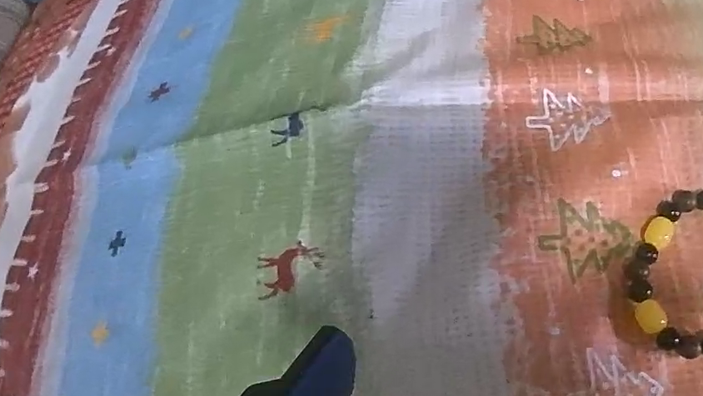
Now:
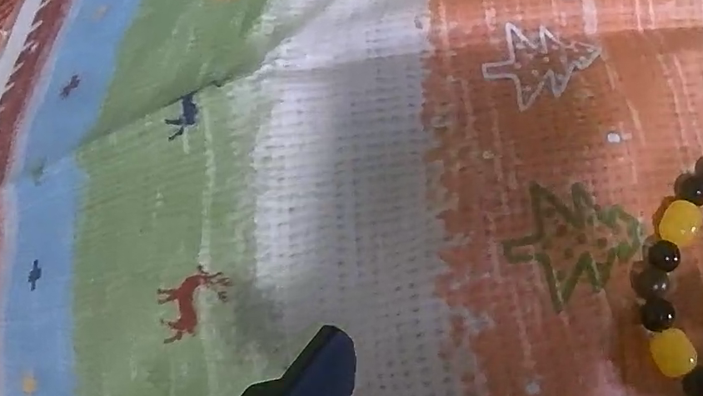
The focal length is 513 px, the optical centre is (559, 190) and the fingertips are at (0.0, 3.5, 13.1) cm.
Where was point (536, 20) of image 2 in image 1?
[565, 88]
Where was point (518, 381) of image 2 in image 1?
[545, 325]
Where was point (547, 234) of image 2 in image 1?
[568, 234]
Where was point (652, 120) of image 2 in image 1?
[643, 163]
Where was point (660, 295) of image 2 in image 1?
[643, 278]
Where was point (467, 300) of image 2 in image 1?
[512, 272]
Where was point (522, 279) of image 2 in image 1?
[550, 261]
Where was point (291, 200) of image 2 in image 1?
[382, 199]
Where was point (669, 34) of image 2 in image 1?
[659, 104]
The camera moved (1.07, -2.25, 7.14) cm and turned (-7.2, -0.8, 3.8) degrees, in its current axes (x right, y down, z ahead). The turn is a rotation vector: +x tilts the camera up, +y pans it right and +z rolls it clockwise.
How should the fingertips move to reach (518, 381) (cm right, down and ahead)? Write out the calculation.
In image 1: (545, 325)
Lens distortion: small
Without the rotation = (545, 325) rotated by (7.2, 0.8, -3.8) degrees = (559, 258)
Shift in y = 258 − 381 = -123 px
Pixels from centre = 258 − 190 = 68 px
Depth = (focal length × move down − pixels from centre × move ahead) ÷ shift = (513 × (-2.25) − 68 × 7.14) ÷ (-123) = (-1154.25 − 485.52) ÷ (-123) = -1639.77 ÷ (-123) = 13.3 cm
Right of the camera ≈ -1.1 cm
Down from the camera ≈ 5.2 cm
Offset = (right, down, depth) − fingertips = (-1.1, 5.2, 13.3) − (0.0, 3.5, 13.1) = (-1.1, 1.7, 0.2) cm
Between the fingers? maybe
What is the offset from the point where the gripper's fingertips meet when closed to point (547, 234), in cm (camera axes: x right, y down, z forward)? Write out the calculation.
In image 1: (568, 234)
Lens distortion: small
Without the rotation = (568, 234) rotated by (7.2, 0.8, -3.8) degrees = (576, 169)
Shift in y = 169 − 234 = -65 px
Pixels from centre = 169 − 190 = -21 px
Depth = (focal length × move down − pixels from centre × move ahead) ÷ shift = (513 × (-2.25) − (-21) × 7.14) ÷ (-65) = (-1154.25 − (-149.94)) ÷ (-65) = -1004.31 ÷ (-65) = 15.5 cm
Right of the camera = (x − centre x) × depth ÷ focal length = (547 − 559) × 15.5 ÷ 513 = -0.4 cm
Down from the camera = (y − centre y) × depth ÷ focal length = (234 − 190) × 15.5 ÷ 513 = 1.3 cm
Offset = (right, down, depth) − fingertips = (-0.4, 1.3, 15.5) − (0.0, 3.5, 13.1) = (-0.4, -2.2, 2.4) cm
Between the fingers? no
